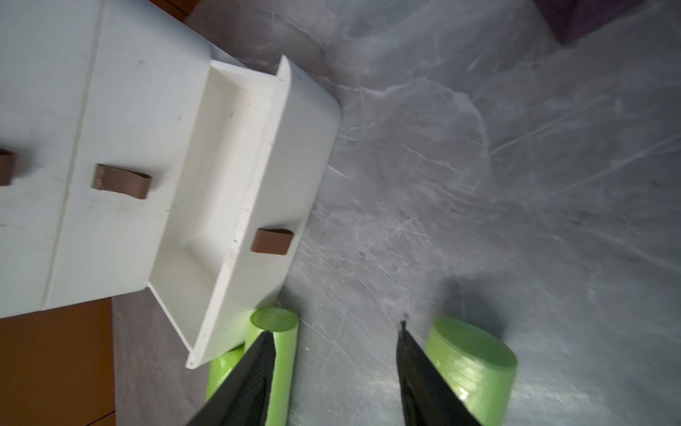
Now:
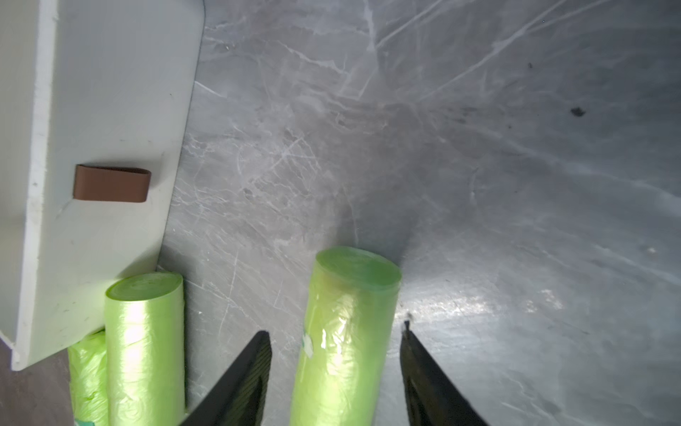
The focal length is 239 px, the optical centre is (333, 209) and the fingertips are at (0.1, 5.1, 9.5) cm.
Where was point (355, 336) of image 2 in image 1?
[475, 408]
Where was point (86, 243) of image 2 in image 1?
[247, 281]
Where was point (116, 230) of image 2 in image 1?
[263, 273]
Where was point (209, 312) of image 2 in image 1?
[315, 351]
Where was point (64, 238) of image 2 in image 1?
[239, 277]
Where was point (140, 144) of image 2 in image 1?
[289, 211]
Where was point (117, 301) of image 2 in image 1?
[258, 328]
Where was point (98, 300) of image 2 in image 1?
[242, 325]
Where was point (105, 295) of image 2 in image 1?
[250, 322]
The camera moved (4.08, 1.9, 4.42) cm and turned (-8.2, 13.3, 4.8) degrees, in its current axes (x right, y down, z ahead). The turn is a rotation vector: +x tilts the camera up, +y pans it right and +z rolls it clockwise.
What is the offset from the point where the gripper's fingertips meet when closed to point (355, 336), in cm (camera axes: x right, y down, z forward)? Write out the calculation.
Same point in image 1: (475, 408)
Lens distortion: small
Without the rotation = (475, 408) rotated by (8.2, -13.3, -4.8) degrees = (411, 332)
Parallax in x = 411 − 355 = 56 px
Pixels from centre = 411 − 333 = 78 px
Depth = (focal length × move right − pixels from centre × move ahead) ÷ parallax = (239 × 4.08 − 78 × 4.42) ÷ 56 = (975.12 − 344.76) ÷ 56 = 630.36 ÷ 56 = 11.3 cm
Right of the camera ≈ 1.0 cm
Down from the camera ≈ 5.7 cm
From the fingertips = (right, down, depth) − fingertips = (1.0, 5.7, 11.3) − (0.1, 5.1, 9.5) = (0.9, 0.6, 1.8) cm
Would closing now pinch that exact spot? maybe
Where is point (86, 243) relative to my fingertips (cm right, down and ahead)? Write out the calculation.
Same point in image 1: (247, 281)
Lens distortion: small
Without the rotation = (247, 281) rotated by (8.2, -13.3, -4.8) degrees = (188, 261)
Parallax in x = 188 − 86 = 102 px
Pixels from centre = 188 − 333 = -145 px
Depth = (focal length × move right − pixels from centre × move ahead) ÷ parallax = (239 × 4.08 − (-145) × 4.42) ÷ 102 = (975.12 − (-640.9)) ÷ 102 = 1616.02 ÷ 102 = 15.8 cm
Right of the camera ≈ -16.5 cm
Down from the camera ≈ 2.1 cm
From the fingertips = (right, down, depth) − fingertips = (-16.5, 2.1, 15.8) − (0.1, 5.1, 9.5) = (-16.6, -3.0, 6.3) cm
Would closing now pinch that exact spot? no
